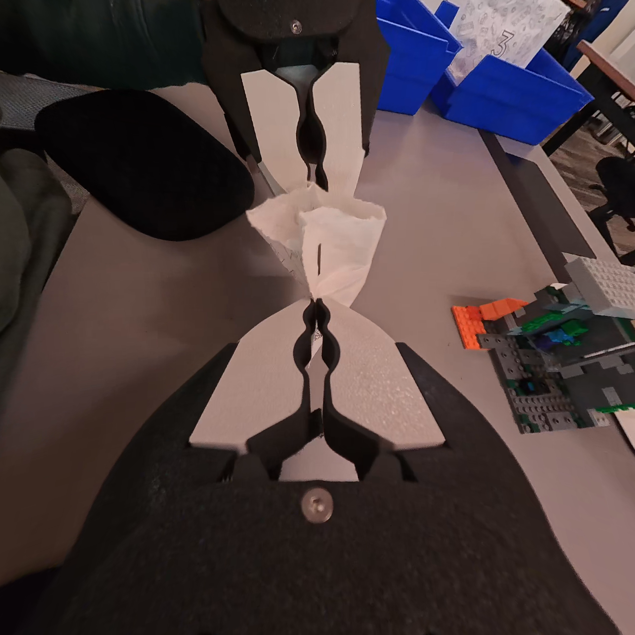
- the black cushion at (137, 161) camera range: 228 millimeters
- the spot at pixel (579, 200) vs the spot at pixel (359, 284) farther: the spot at pixel (579, 200)
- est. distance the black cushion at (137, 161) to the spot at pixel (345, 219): 220 millimeters
